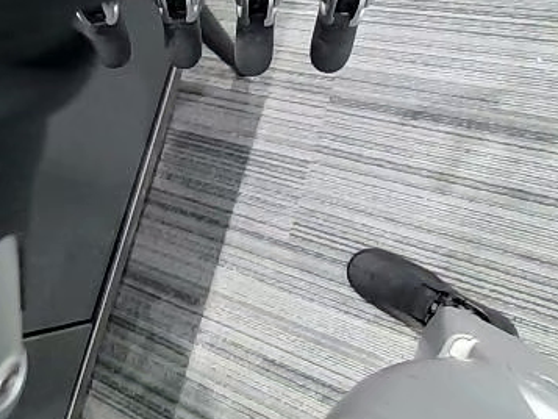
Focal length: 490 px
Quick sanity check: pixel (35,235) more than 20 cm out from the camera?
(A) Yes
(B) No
A
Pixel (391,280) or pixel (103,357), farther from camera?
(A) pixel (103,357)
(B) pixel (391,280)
A
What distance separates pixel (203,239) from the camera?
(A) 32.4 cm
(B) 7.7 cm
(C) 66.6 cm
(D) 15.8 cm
C
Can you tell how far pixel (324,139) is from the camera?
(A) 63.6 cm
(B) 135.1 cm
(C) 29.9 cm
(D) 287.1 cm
A
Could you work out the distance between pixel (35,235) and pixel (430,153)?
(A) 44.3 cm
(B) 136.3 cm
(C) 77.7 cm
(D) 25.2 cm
A
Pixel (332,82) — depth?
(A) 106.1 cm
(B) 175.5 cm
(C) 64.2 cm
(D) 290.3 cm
C
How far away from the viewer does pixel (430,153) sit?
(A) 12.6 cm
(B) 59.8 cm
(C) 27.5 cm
B
